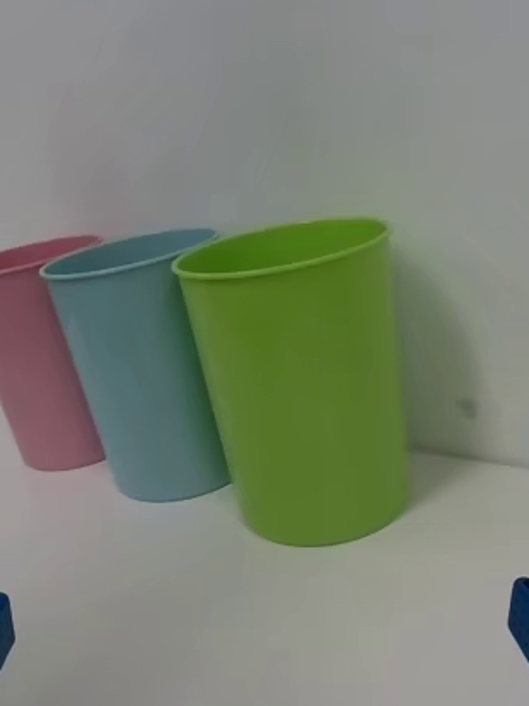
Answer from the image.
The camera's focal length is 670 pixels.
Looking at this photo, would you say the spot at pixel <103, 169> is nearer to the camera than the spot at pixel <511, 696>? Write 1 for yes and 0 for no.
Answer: 0
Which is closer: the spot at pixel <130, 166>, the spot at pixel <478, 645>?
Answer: spot at pixel <478, 645>
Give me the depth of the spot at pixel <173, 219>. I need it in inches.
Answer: 27.9
